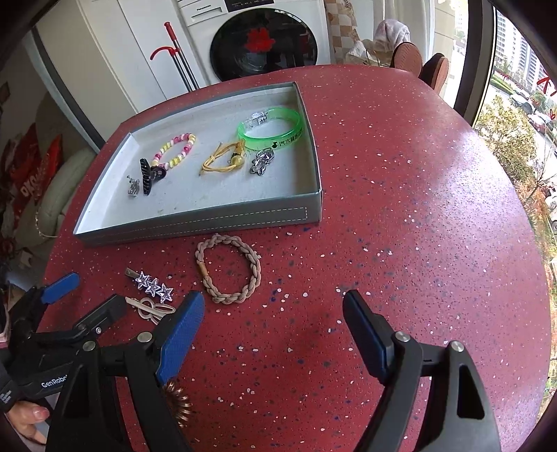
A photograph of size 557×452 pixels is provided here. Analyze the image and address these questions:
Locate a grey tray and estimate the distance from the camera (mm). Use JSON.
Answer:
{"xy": [209, 223], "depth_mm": 163}

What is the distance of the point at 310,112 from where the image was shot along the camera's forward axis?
24.6cm

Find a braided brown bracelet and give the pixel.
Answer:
(228,273)

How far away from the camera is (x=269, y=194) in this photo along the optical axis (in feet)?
0.606

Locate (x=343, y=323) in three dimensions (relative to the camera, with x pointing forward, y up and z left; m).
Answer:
(0.128, -0.057, -0.047)

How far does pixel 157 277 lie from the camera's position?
0.560 feet

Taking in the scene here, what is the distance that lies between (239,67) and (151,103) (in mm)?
452

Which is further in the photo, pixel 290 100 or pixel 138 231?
pixel 290 100

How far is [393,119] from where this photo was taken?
0.711 feet

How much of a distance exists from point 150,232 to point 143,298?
6.1cm

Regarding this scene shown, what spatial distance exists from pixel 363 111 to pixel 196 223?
0.250m

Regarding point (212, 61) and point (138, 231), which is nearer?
point (138, 231)

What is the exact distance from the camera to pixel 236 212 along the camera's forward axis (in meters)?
0.152

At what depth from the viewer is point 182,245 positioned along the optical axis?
182 millimetres

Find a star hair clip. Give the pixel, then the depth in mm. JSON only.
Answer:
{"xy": [151, 283], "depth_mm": 160}

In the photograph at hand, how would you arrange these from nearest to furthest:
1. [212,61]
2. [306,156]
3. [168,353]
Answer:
1. [168,353]
2. [306,156]
3. [212,61]

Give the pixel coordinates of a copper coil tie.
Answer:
(178, 403)

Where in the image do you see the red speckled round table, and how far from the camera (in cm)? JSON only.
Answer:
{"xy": [418, 209], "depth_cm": 15.4}

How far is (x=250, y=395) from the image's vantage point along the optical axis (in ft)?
0.376

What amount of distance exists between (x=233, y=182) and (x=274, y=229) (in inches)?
2.64

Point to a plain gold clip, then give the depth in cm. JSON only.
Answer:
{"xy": [150, 308], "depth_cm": 15.5}

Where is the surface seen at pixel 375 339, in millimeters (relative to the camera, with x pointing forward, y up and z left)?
(71, -40, -41)

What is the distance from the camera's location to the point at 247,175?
20.0 centimetres
